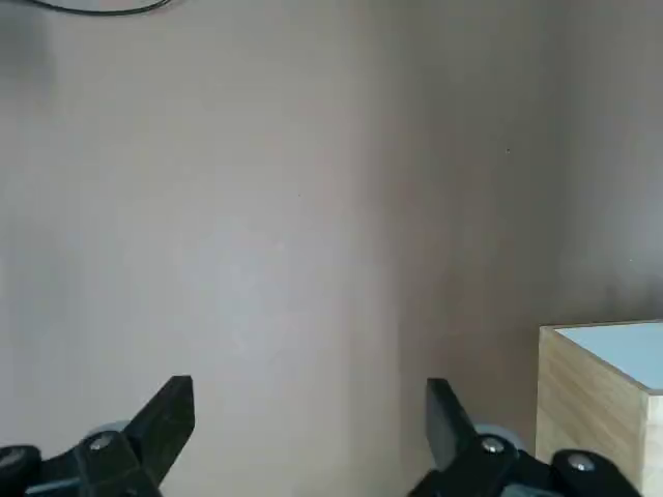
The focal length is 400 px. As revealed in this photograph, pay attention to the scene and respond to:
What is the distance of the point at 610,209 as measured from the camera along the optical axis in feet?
1.882

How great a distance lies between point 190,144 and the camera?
1.820 feet

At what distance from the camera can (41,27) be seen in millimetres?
530

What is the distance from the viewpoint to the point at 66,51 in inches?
21.03

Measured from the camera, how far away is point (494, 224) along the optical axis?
1.888 feet

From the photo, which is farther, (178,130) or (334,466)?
(334,466)

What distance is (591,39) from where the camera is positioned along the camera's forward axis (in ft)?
1.762

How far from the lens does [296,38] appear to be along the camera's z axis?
534 millimetres

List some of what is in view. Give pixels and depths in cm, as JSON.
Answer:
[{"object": "cabinet", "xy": [600, 404], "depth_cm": 47.5}]

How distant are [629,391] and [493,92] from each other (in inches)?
15.76

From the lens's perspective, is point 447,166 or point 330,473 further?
point 330,473

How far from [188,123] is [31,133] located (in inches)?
8.57

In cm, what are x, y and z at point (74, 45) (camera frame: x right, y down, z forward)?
(-34.7, -28.0, 53.3)

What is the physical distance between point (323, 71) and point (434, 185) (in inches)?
8.57

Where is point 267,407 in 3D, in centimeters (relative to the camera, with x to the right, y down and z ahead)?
(-10.1, 23.6, 61.8)

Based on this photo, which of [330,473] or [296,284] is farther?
[330,473]

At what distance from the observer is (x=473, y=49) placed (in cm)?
53.8

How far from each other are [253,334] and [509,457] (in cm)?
53.7
